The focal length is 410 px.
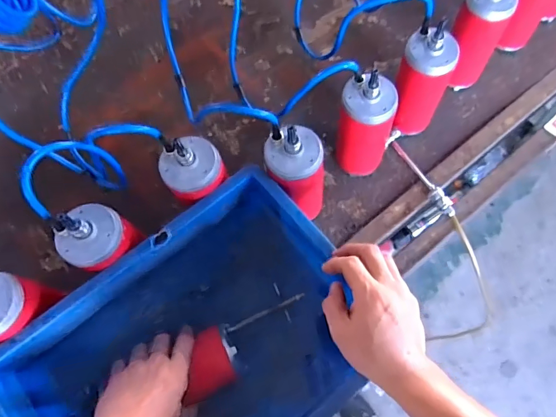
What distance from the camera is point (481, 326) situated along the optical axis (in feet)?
4.080

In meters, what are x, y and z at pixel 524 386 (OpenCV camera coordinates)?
(0.779, 0.562, 1.189)

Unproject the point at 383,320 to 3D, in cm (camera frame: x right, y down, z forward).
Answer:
(10.3, 10.9, 38.5)

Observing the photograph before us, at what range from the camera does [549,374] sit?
1199 millimetres

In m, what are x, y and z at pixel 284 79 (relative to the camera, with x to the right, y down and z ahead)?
(0.015, -0.236, 0.757)

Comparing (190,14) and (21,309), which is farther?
(190,14)

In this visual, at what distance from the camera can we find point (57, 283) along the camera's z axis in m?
0.684

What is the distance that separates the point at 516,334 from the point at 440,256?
1.113ft

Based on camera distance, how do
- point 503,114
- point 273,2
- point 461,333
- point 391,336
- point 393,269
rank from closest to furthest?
point 391,336 → point 393,269 → point 503,114 → point 273,2 → point 461,333

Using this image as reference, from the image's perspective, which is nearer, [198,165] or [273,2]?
[198,165]

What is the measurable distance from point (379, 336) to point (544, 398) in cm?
118.6

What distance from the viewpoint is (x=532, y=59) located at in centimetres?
73.2

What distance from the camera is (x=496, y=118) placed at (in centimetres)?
69.5

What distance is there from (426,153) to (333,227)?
207 millimetres

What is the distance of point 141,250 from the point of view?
507 millimetres

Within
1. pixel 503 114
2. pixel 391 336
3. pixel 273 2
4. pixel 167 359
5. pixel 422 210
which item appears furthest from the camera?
pixel 273 2

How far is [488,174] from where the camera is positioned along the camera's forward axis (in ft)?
2.127

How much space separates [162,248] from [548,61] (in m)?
0.753

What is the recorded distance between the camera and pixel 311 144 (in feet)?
1.679

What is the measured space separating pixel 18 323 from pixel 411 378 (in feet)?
1.409

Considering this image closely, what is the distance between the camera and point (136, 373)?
48.1 centimetres

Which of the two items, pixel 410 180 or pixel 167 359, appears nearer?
pixel 167 359

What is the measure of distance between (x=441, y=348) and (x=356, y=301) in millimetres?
1036
